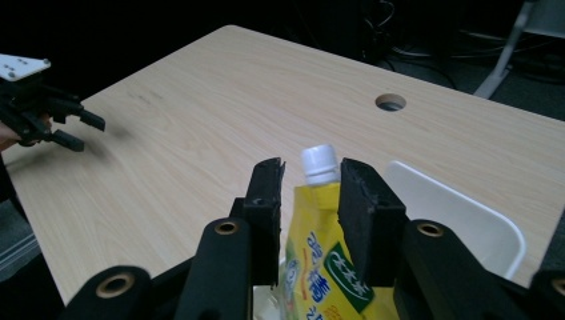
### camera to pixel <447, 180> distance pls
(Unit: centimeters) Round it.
37 centimeters.

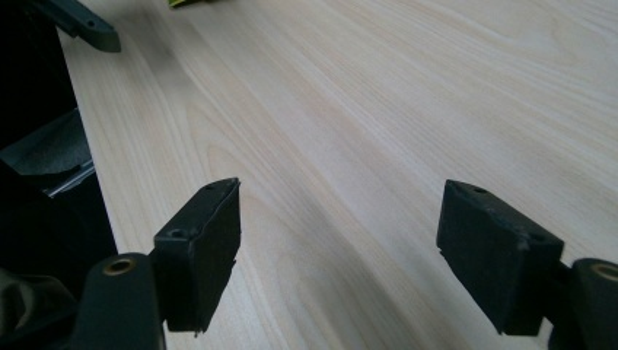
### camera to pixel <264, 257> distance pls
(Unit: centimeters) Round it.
14 centimeters.

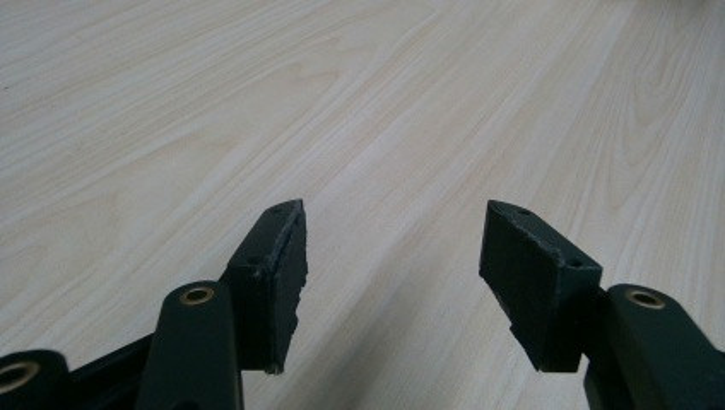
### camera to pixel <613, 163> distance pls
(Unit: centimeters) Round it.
21 centimeters.

